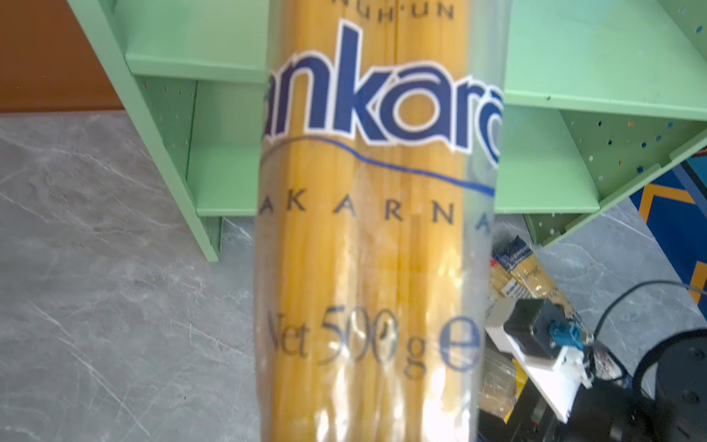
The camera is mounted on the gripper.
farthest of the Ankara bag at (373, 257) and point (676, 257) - point (676, 257)
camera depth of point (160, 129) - 9.2 in
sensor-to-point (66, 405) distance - 12.8 in
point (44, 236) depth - 15.7 in
